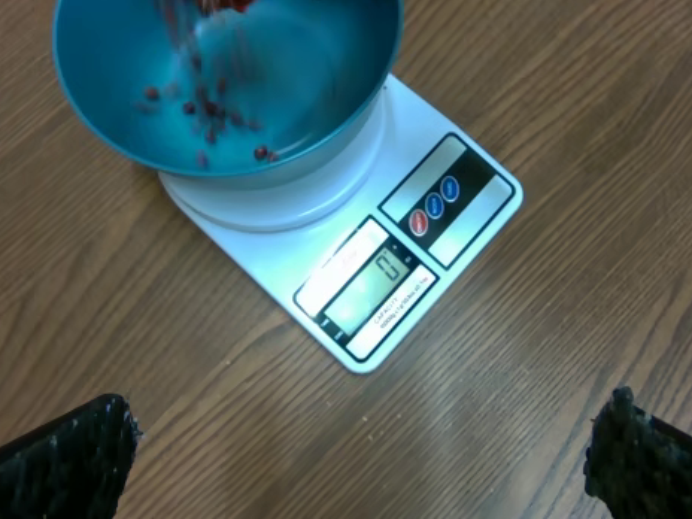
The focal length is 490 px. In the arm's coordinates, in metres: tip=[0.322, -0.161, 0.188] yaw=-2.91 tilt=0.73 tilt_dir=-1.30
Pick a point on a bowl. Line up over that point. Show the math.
Bowl: at (290, 61)
Spot straight below the gripper: (379, 399)
Error right in the image ≈ -0.054 m
Error up in the image ≈ 0.195 m
Image right, in the arm's axes = (cos(yaw), sin(yaw)) = (cos(-2.91), sin(-2.91)) = (-0.973, -0.230)
Image up, in the arm's axes = (-sin(yaw), cos(yaw)) = (0.230, -0.973)
Move = error right × image right + error up × image up = -0.054 × (-0.973, -0.230) + 0.195 × (0.230, -0.973) = (0.097, -0.177) m
Target = tip + move = (0.322, -0.161) + (0.097, -0.177) = (0.419, -0.338) m
Length of the move = √(0.097² + (-0.177)²) = 0.202 m
Lined up already (within 0.02 m)? 0.202 ≥ 0.02, so no
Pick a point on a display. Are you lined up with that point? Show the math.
Display: at (384, 273)
Spot straight below the gripper: (379, 399)
Error right in the image ≈ 0.002 m
Error up in the image ≈ 0.069 m
Image right, in the arm's axes = (cos(yaw), sin(yaw)) = (cos(-2.91), sin(-2.91)) = (-0.973, -0.230)
Image up, in the arm's axes = (-sin(yaw), cos(yaw)) = (0.230, -0.973)
Move = error right × image right + error up × image up = 0.002 × (-0.973, -0.230) + 0.069 × (0.230, -0.973) = (0.014, -0.068) m
Target = tip + move = (0.322, -0.161) + (0.014, -0.068) = (0.336, -0.229) m
Length of the move = √(0.014² + (-0.068)²) = 0.069 m
Lined up (within 0.02 m)? 0.069 ≥ 0.02, so no
